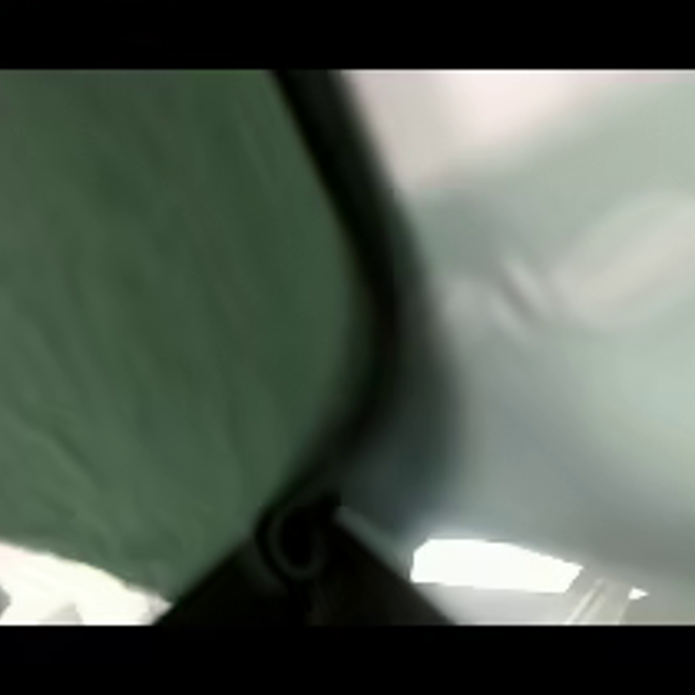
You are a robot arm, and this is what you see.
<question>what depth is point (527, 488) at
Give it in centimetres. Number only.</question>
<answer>14.5</answer>
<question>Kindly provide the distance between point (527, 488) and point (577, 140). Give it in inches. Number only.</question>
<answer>2.6</answer>
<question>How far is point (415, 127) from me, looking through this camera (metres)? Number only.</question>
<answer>0.129</answer>
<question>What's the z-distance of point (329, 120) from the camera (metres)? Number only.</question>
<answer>0.139</answer>
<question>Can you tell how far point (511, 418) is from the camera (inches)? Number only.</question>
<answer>5.6</answer>
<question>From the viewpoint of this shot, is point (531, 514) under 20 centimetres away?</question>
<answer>Yes</answer>
